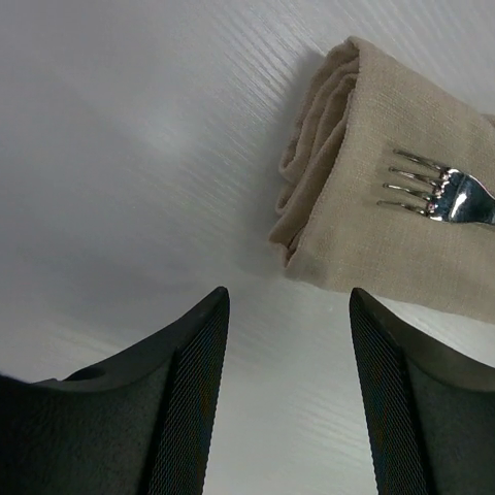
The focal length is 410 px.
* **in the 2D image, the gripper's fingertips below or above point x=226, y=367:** above
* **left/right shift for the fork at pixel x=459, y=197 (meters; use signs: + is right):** 0.076
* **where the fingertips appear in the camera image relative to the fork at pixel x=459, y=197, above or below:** below
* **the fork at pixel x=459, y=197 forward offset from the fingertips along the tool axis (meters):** 0.050
